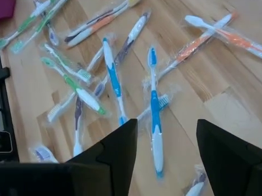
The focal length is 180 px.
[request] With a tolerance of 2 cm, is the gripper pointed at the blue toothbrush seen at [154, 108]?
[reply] no
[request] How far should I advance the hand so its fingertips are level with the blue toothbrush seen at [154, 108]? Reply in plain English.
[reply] Measured along the approach axis, the fingertips are short of the blue toothbrush seen at [154, 108] by 14.0 cm.
